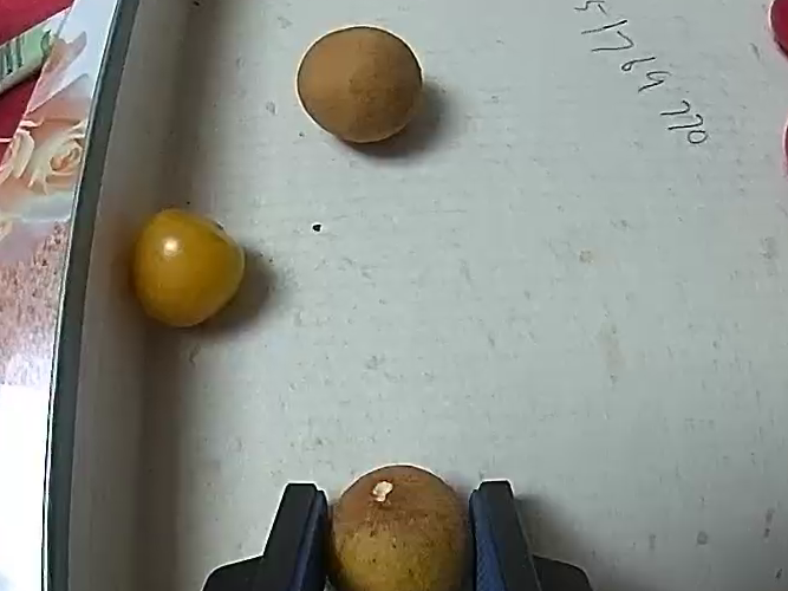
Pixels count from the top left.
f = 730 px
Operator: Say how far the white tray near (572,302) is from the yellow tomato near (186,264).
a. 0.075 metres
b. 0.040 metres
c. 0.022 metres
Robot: a.
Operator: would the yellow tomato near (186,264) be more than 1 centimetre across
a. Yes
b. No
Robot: a.
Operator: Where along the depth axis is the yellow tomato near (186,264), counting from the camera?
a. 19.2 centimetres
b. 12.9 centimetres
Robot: b.
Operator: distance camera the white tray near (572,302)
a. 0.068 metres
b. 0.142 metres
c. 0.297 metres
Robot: b.
